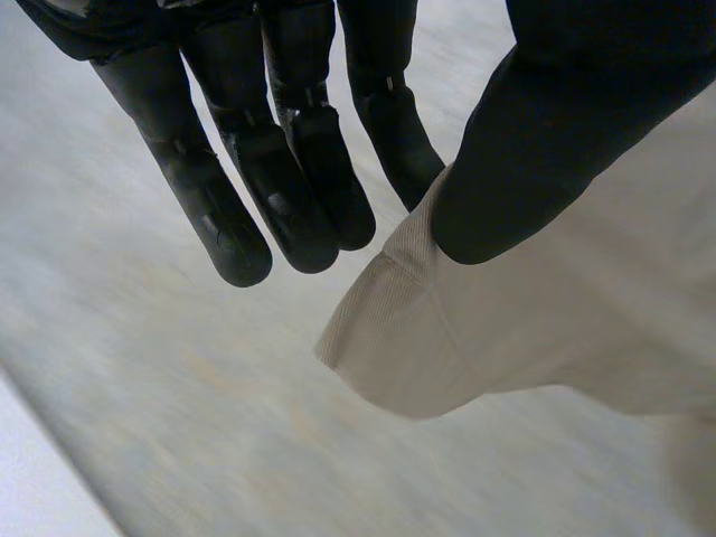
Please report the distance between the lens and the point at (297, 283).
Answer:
64.0 cm
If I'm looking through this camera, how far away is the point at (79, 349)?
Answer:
66.0 cm
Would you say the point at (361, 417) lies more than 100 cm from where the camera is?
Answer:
No
